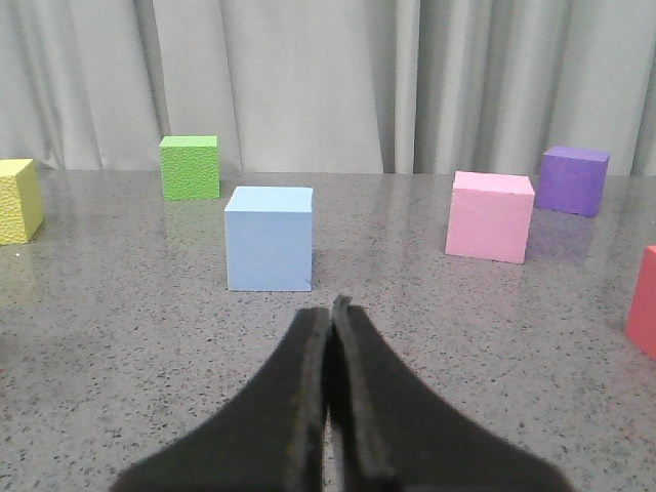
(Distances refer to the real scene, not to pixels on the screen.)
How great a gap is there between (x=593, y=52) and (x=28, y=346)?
71.8 centimetres

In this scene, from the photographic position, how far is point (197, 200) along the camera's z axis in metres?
0.561

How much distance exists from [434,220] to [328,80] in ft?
0.848

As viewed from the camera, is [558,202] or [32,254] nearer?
[32,254]

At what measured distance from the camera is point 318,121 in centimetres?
67.9

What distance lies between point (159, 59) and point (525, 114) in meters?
0.489

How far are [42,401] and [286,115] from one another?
49.7 centimetres

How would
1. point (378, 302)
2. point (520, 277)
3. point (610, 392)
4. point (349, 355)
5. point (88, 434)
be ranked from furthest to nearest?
point (520, 277) → point (378, 302) → point (610, 392) → point (88, 434) → point (349, 355)

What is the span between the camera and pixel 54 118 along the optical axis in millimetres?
669

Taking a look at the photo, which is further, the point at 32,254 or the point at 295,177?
the point at 295,177

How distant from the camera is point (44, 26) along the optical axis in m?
0.621

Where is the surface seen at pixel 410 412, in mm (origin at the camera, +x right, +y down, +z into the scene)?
(12, 27, 73)

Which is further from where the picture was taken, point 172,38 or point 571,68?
point 571,68

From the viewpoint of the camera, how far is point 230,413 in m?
0.072

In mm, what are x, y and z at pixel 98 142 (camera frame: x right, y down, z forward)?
(-303, -106, 668)

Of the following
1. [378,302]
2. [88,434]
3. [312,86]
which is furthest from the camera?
[312,86]

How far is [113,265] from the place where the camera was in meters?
0.396

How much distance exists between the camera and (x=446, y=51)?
675 millimetres

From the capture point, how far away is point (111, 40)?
2.034 feet

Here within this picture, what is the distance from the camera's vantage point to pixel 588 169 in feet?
1.718

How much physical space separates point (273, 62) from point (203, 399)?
0.505 m

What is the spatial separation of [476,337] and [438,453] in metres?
0.261

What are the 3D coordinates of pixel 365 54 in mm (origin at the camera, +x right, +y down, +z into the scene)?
(47, -217, 651)
